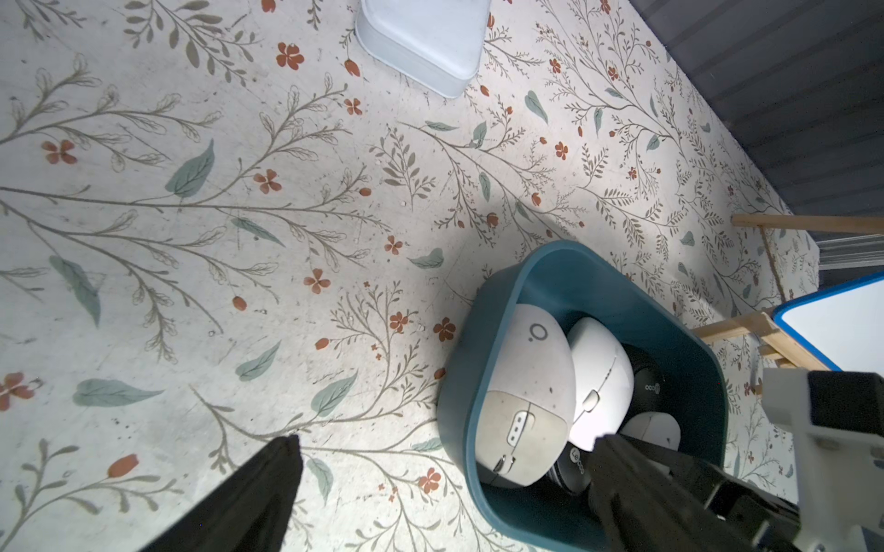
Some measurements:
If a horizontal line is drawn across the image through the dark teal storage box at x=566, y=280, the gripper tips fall below it.
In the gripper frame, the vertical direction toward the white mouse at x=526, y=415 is down.
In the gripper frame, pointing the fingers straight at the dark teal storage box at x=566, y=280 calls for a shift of 3.8 inches to the right and 1.0 inches down.
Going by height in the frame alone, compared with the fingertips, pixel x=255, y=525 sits lower.
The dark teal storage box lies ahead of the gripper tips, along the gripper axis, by 6.0 inches.
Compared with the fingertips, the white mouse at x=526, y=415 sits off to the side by 1.8 inches to the right.
